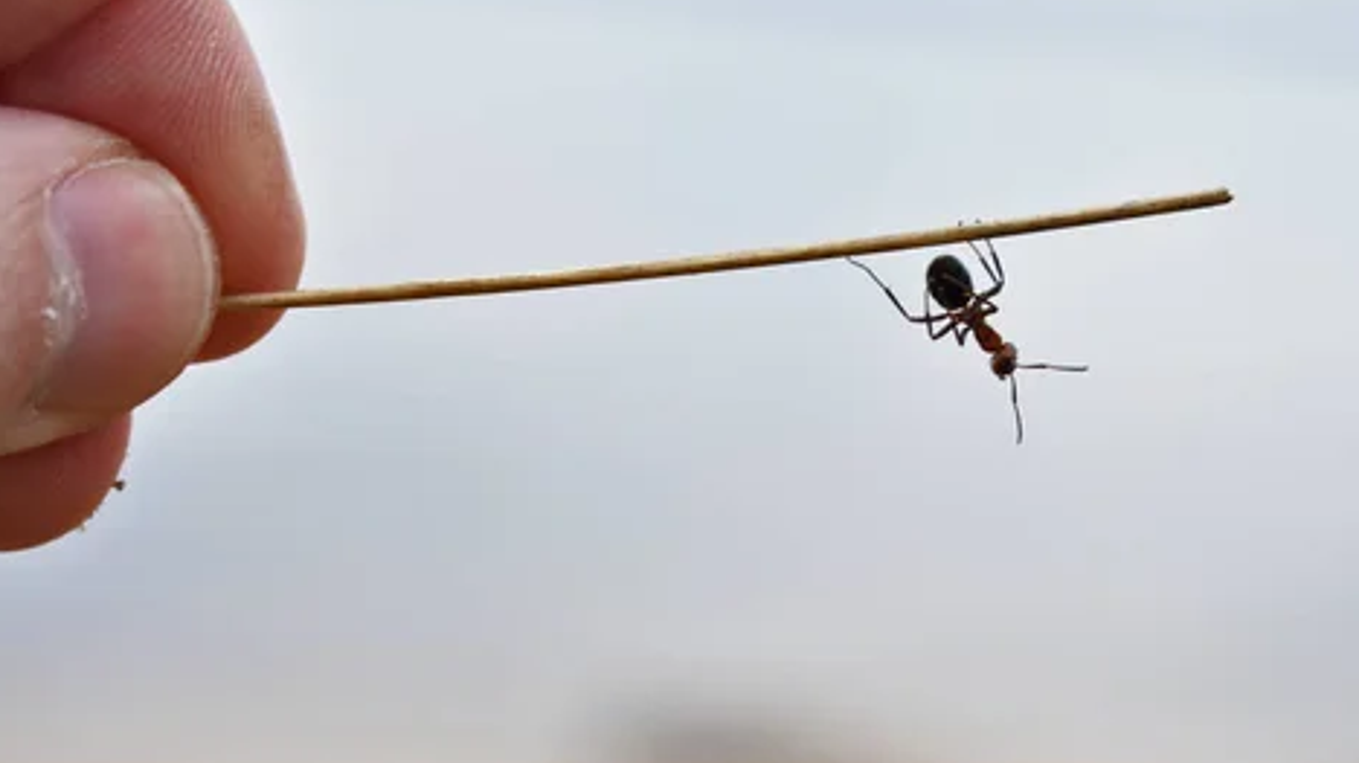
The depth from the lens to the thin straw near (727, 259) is 15.1 cm.
